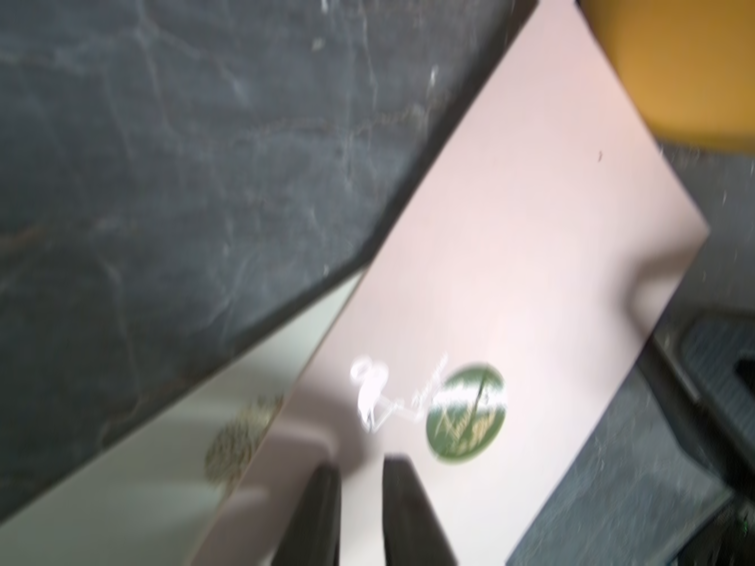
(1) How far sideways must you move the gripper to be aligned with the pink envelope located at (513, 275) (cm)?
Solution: From here, 4.6 centimetres right.
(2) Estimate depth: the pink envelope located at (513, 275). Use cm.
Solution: Maybe 11.5 centimetres.
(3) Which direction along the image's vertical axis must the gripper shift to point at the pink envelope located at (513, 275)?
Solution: Camera frame says up.
